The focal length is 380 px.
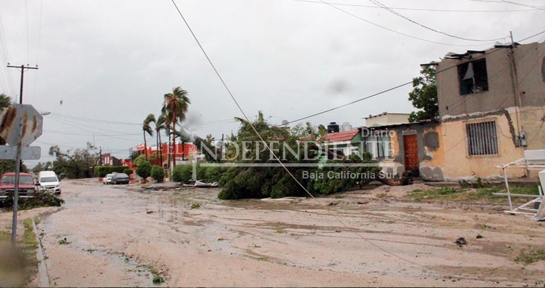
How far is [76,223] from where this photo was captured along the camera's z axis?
13.3 metres

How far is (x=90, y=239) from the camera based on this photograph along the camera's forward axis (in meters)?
9.97

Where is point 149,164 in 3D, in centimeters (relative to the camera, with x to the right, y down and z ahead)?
(-1677, 283, 5147)

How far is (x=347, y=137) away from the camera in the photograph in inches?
1024

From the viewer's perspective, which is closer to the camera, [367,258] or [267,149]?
[367,258]

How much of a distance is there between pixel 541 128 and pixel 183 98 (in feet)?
123

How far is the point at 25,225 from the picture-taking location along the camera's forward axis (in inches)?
510

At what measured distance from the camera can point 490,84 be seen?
16.6 m

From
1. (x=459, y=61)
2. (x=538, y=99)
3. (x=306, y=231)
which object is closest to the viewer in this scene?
(x=306, y=231)

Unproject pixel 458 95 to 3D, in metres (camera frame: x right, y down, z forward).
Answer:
(8.77, -2.28, 17.83)

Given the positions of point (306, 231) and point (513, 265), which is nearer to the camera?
point (513, 265)

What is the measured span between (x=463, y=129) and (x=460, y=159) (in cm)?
140

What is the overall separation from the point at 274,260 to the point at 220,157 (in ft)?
105

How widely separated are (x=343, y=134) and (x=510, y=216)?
17.3 m

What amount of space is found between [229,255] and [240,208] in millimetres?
9217

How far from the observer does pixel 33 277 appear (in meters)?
6.22

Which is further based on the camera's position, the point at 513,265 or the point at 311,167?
the point at 311,167

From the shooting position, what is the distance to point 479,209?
1212cm

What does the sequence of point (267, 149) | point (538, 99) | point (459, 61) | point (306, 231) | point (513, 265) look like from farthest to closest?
1. point (267, 149)
2. point (459, 61)
3. point (538, 99)
4. point (306, 231)
5. point (513, 265)

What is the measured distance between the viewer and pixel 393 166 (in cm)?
2089

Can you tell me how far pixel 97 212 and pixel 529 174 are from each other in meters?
18.5

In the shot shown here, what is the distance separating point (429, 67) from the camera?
98.8 feet

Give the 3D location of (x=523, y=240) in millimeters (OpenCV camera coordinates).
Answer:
(5148, 1979, 7770)
